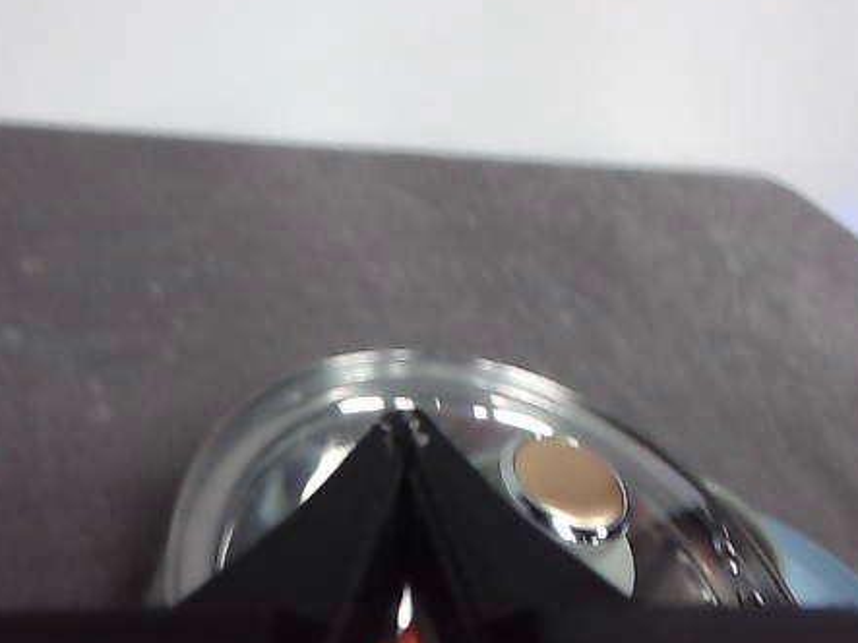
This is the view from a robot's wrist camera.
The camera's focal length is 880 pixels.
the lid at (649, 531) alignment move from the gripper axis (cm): right: 11 / down: 17
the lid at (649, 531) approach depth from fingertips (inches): 8
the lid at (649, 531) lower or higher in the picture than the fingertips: lower
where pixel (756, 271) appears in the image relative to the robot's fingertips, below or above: above
